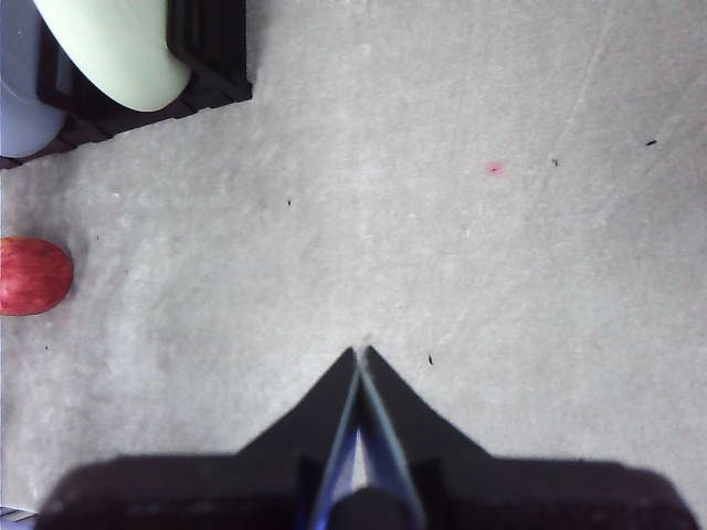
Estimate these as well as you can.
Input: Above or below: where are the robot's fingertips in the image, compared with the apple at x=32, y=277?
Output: In the image, the robot's fingertips are below the apple at x=32, y=277.
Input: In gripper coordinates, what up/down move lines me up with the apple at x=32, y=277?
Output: Shift 9.9cm down.
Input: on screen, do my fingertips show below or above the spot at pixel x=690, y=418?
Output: In the picture, the fingertips are above the spot at pixel x=690, y=418.
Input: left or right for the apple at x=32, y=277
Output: The apple at x=32, y=277 is positioned to the gripper's left.
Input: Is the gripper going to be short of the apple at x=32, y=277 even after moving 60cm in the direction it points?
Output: No
